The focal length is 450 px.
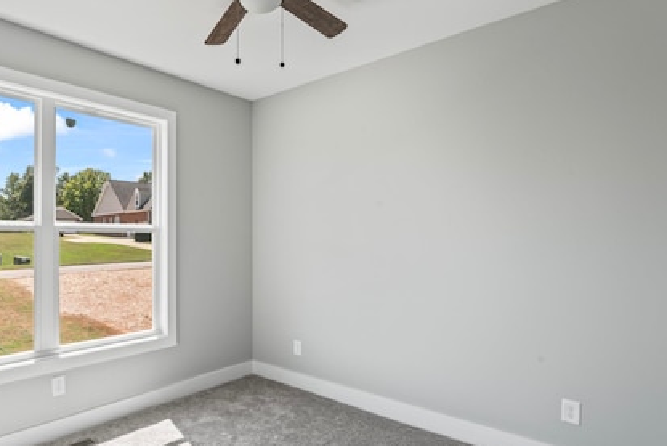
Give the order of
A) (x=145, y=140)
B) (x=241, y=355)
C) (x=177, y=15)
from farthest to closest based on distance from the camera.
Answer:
(x=241, y=355)
(x=145, y=140)
(x=177, y=15)

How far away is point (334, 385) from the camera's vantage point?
3.56m

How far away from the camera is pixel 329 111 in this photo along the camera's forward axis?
12.0ft

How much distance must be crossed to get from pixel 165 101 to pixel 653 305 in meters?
3.31

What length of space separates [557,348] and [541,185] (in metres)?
0.92

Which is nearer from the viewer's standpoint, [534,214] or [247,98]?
[534,214]

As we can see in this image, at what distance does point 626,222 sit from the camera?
8.28 ft

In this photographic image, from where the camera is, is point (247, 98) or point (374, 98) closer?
point (374, 98)

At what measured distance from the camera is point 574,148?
2675mm

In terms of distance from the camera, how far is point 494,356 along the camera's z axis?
2881 millimetres

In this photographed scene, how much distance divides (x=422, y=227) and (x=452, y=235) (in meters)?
0.22

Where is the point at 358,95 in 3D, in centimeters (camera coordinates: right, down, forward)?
(16, -96, 349)

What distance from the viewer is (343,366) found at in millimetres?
3527

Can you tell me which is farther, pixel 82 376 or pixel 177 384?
pixel 177 384

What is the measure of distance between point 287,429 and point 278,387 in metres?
0.80

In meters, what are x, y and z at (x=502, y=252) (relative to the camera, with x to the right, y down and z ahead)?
(0.99, 0.18, 2.88)

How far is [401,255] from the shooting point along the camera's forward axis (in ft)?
10.7

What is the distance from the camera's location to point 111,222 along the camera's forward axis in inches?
124

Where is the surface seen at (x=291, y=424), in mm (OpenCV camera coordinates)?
(-306, 1384, 3044)

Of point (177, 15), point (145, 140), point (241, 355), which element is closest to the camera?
point (177, 15)

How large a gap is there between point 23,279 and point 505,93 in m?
3.19

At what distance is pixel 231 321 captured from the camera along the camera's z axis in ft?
12.8

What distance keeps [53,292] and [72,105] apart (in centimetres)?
127
